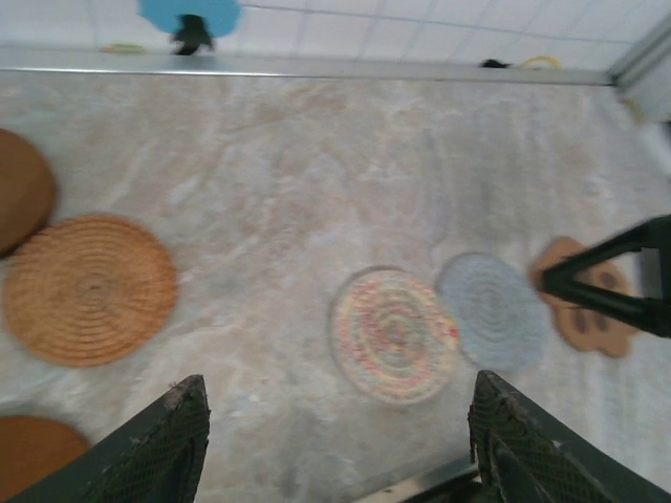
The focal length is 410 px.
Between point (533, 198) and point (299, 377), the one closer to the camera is point (299, 377).
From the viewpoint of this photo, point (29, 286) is 267 millimeters away.
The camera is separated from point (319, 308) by 324 millimeters.
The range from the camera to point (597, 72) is 622 millimeters.
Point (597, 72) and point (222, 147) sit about 593 millimeters from each other.
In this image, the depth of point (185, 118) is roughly 360 millimeters.
